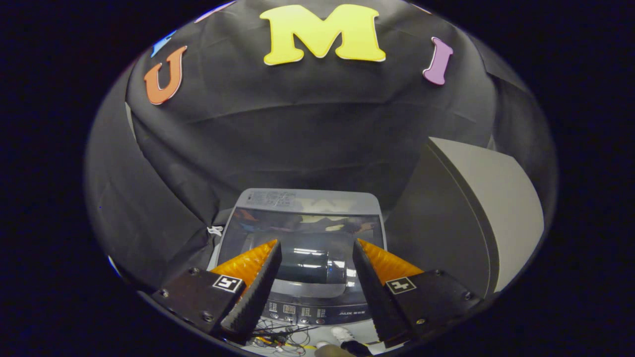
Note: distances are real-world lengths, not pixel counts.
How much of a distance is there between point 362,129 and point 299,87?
0.277 m

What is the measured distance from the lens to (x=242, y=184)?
0.728m

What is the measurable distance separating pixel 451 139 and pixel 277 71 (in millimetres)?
795

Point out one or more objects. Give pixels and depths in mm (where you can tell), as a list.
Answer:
- white shoe (342,334)
- grey top-loading washing machine (303,208): 339 mm
- control panel (312,311)

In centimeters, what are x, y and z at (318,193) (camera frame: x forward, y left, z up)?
(36.1, 0.9, -3.4)

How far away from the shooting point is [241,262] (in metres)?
0.098

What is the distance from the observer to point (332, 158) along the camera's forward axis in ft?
2.074

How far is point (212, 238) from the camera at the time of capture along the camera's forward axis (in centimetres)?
88.4

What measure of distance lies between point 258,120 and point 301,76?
227 mm

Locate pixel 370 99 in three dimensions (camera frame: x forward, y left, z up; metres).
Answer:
(0.449, -0.160, 0.307)

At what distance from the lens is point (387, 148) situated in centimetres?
60.2

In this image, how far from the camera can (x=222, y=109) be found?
428 mm

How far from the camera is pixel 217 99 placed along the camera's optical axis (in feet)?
1.292

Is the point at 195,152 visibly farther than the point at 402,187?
No

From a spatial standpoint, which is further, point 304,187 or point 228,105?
point 304,187

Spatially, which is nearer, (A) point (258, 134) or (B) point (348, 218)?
(B) point (348, 218)

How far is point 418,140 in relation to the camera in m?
0.565

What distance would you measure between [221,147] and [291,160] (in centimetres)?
31.0
